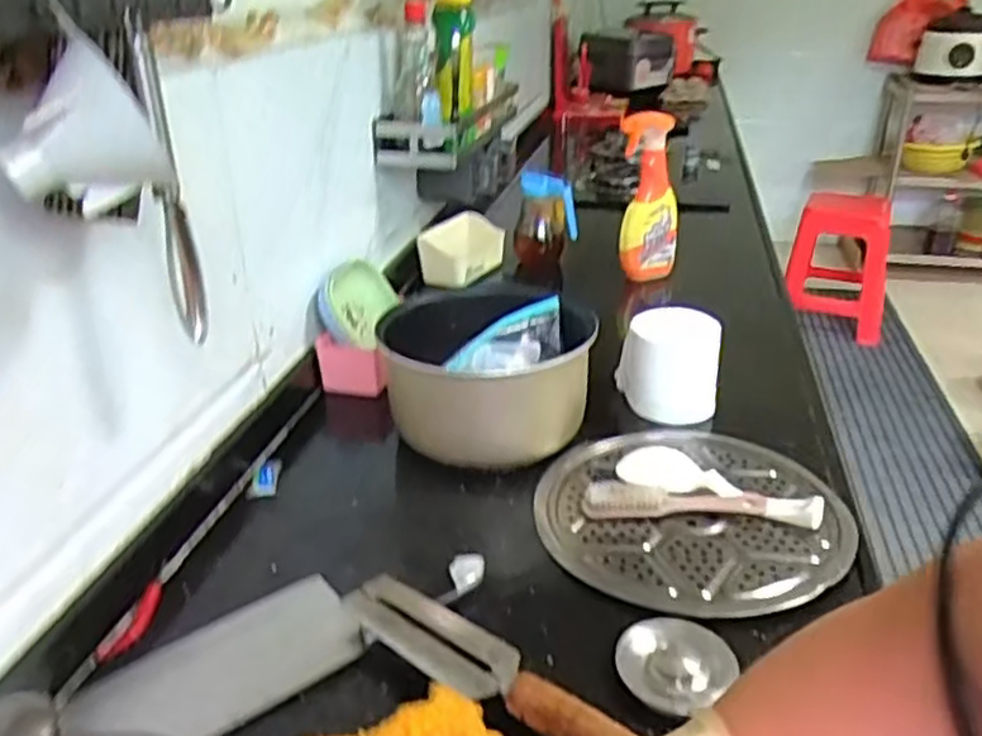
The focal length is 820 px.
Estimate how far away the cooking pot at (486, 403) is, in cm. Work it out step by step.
Opposite edges: (376, 333), (598, 333)
True size ≈ 24.1 cm
Size in pixels = 598 − 376 = 222 px
Depth = focal length × true size ÷ size in pixels = 820 × 24.1 ÷ 222 = 89.0 cm
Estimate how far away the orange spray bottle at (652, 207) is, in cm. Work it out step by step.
Opposite edges: (649, 110), (648, 282)
True size ≈ 27.1 cm
Size in pixels = √((649 − 648)² + (282 − 110)²) = 172 px
Depth = focal length × true size ÷ size in pixels = 820 × 27.1 ÷ 172 = 129.2 cm
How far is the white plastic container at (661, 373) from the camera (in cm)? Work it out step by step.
Opposite edges: (669, 305), (669, 426)
True size ≈ 13.7 cm
Size in pixels = 426 − 305 = 121 px
Depth = focal length × true size ÷ size in pixels = 820 × 13.7 ÷ 121 = 92.8 cm
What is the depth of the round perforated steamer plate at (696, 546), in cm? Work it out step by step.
Opposite edges: (535, 489), (857, 555)
True size ≈ 30.7 cm
Size in pixels = √((857 − 535)² + (555 − 489)²) = 329 px
Depth = focal length × true size ÷ size in pixels = 820 × 30.7 ÷ 329 = 76.5 cm
